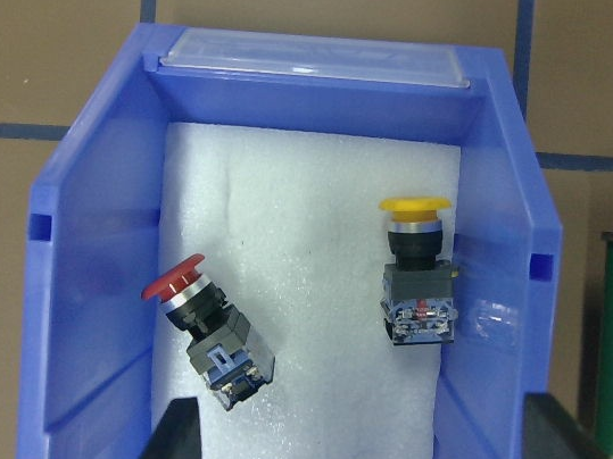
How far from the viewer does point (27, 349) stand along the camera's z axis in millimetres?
205

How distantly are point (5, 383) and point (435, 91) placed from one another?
32.4 cm

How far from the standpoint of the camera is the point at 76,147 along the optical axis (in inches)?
8.51

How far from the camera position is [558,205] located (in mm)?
326

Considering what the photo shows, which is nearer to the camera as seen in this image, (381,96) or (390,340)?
(381,96)

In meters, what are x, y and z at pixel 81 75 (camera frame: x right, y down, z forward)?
(-0.143, -0.098, 0.334)

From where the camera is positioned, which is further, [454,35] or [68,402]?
[454,35]

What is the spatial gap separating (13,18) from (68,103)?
0.212 feet

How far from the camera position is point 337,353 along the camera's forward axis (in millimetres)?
309

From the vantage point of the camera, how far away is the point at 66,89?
335 mm

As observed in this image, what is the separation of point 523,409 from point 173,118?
9.44 inches

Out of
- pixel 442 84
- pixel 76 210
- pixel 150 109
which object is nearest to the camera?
pixel 76 210

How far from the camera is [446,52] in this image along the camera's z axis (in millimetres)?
269

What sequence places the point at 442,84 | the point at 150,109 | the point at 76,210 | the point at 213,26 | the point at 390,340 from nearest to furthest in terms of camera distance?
the point at 76,210, the point at 442,84, the point at 150,109, the point at 390,340, the point at 213,26

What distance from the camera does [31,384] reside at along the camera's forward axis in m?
0.21

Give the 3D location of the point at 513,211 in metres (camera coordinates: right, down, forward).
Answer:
(0.085, -0.007, 0.214)

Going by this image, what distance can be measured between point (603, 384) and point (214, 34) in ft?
0.89

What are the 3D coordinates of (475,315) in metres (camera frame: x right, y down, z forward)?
(0.083, 0.042, 0.256)

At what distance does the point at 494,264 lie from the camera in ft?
0.77

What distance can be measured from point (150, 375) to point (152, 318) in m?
0.03

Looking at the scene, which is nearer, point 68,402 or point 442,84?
point 68,402

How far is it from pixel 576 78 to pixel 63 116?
0.32 m

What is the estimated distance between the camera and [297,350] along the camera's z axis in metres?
0.31
